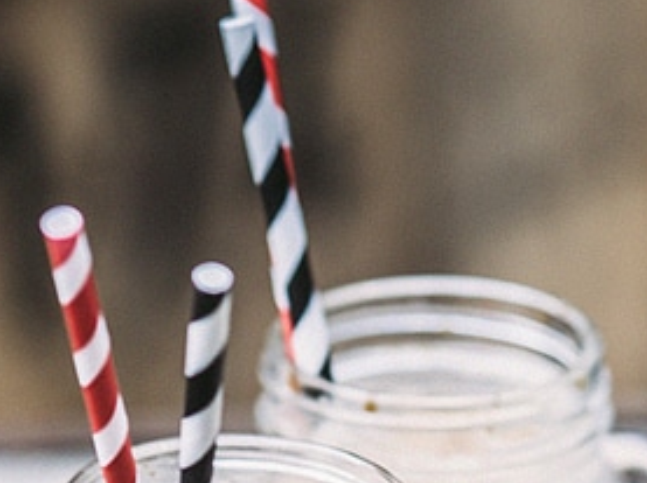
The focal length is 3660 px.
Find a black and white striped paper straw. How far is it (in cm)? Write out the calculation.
Location: (279, 199)
Edges: (237, 17), (316, 372)
Size in the image = √((316 − 237)² + (372 − 17)²) = 364 px
Real size ≈ 7.6 cm
Distance from the camera = focal length × real size ÷ size in the image = 3660 × 7.6 ÷ 364 = 76.4 cm
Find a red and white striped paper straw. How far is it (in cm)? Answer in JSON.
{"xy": [101, 386], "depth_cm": 72.3}
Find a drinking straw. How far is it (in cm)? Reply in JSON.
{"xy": [265, 176], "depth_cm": 75.5}
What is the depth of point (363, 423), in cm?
80.0
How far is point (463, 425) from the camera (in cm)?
79.1
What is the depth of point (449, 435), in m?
0.795
